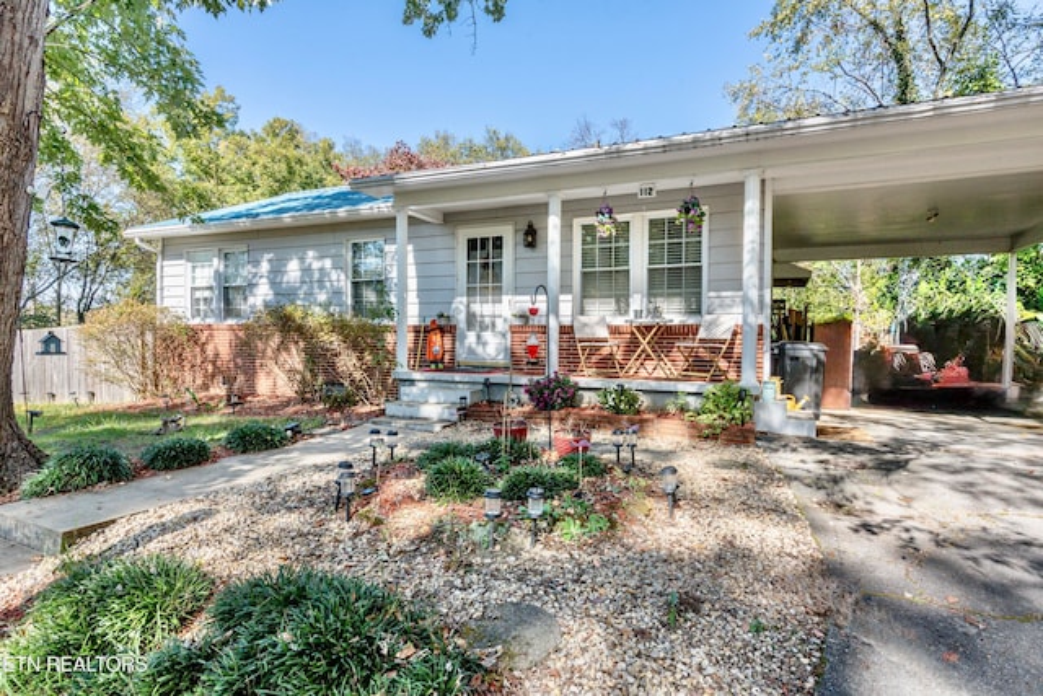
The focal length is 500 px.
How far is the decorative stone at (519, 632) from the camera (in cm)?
213.1
